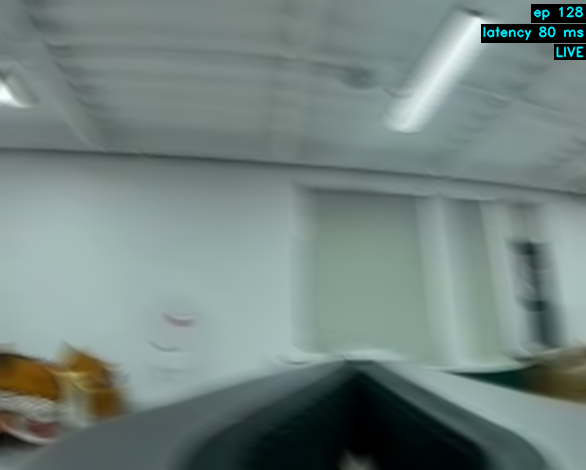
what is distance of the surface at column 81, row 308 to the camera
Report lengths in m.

About 2.76 meters.

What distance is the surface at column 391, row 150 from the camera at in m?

About 3.30 meters.

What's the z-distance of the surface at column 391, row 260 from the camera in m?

About 3.32 meters.

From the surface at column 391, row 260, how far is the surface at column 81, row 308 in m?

About 3.07 meters.

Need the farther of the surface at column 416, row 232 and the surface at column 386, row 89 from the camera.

The surface at column 416, row 232.

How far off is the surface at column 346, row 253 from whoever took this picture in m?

About 3.27 meters.

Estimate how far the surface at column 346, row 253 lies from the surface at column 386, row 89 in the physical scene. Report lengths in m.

About 1.69 meters.

